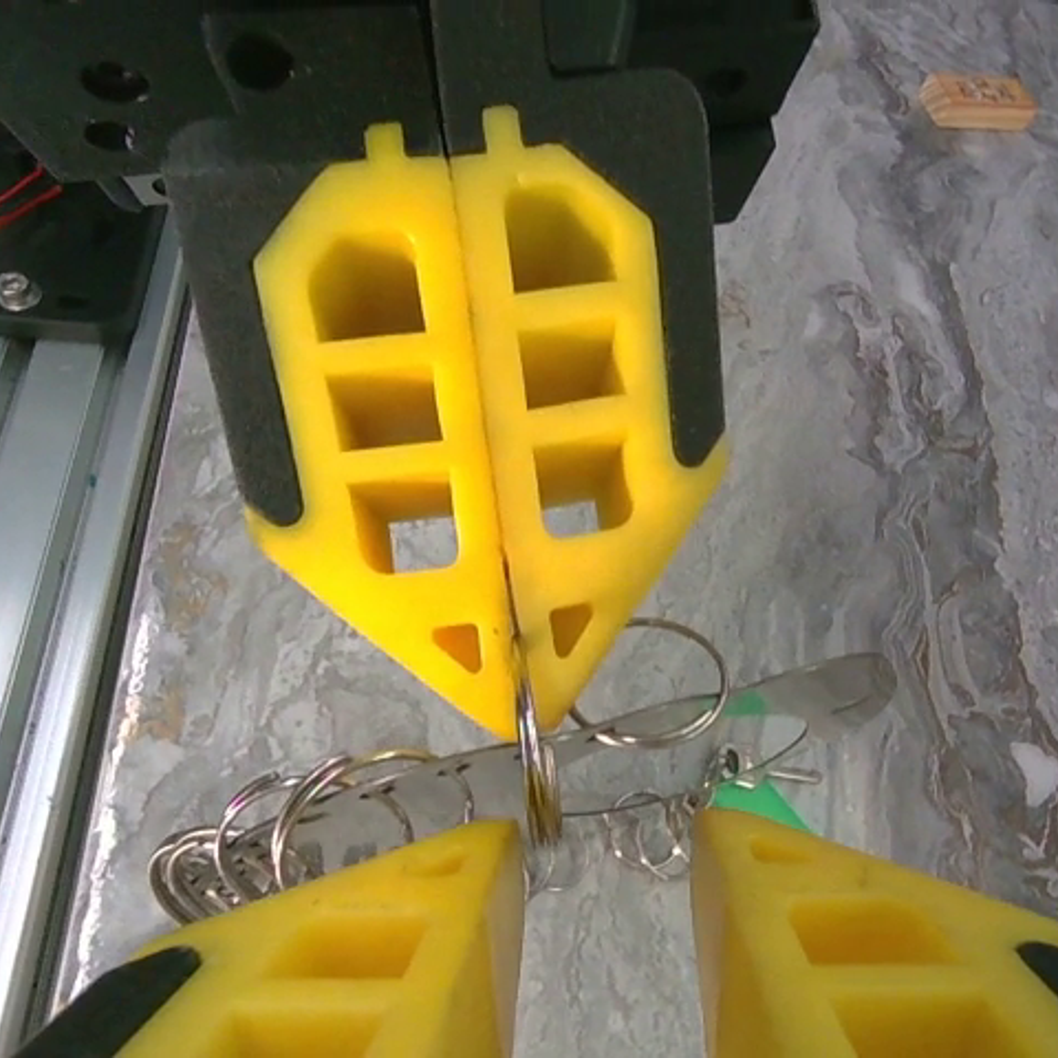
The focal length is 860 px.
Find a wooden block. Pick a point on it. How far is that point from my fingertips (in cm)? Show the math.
Where the fingertips would meet: at (610, 855), depth ≈ 9.3 cm
Wooden block: at (962, 100), depth ≈ 47.5 cm
Forward = object depth - fingertip depth = 47.5 - 9.3 = 38.2 cm
Right of the fingertips ≈ 20.0 cm
Down from the fingertips ≈ -27.5 cm
Straight-line distance = sqrt(forward^2 + right^2 + down^2) = sqrt(38.2^2 + 20.0^2 + (-27.5)^2) = 51.1 cm
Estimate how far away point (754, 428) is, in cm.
34.1
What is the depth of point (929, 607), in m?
0.316
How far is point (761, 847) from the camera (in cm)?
8.2
